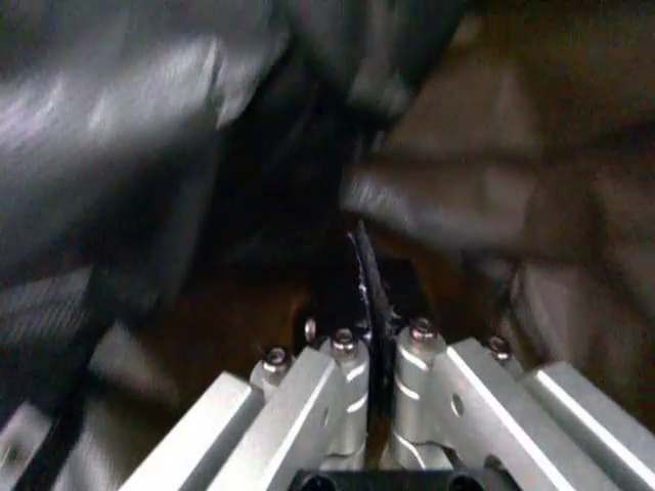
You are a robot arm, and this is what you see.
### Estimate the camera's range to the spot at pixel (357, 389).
3.4 inches.

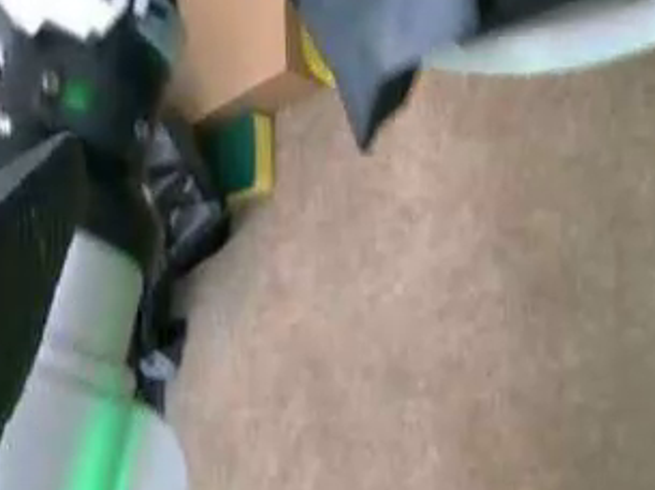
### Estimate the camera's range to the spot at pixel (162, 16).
7.8 inches.

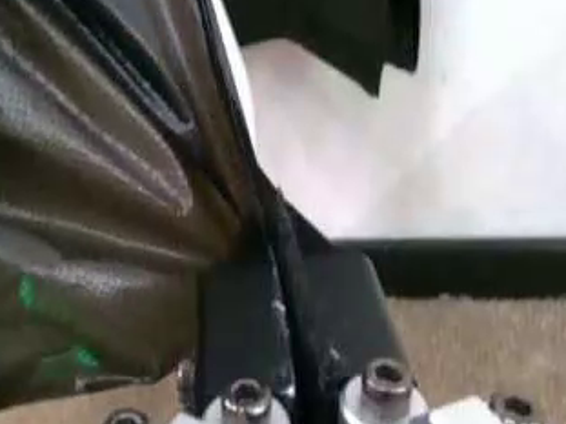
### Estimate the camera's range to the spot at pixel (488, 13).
18.5 inches.

